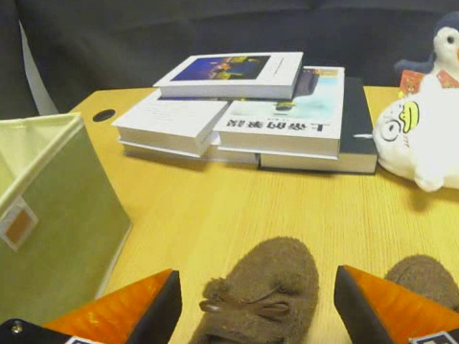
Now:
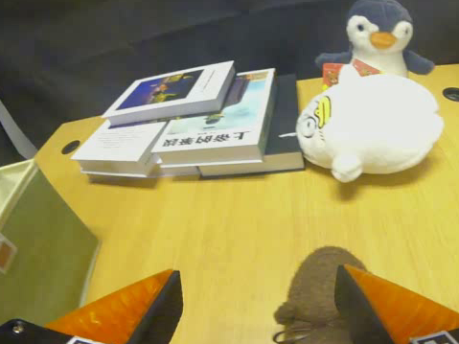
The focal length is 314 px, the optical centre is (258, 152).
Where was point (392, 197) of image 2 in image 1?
out of view
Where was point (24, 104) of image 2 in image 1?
[58, 65]
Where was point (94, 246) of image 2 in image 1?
[125, 229]
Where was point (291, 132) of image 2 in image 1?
[367, 134]
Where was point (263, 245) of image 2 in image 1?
[332, 249]
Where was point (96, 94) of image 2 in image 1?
[139, 66]
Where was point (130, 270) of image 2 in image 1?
[170, 261]
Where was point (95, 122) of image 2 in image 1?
[138, 93]
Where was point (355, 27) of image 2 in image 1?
[444, 38]
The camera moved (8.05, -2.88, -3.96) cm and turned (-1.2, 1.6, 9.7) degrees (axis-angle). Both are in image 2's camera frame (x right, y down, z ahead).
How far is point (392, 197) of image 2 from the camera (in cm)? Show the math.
In image 1: out of view, so can't triangulate
Depth by eye ~ 36.2 cm
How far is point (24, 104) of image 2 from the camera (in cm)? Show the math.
In image 1: (58, 65)
Lens distortion: too large to triangulate
Depth by eye ~ 84.4 cm
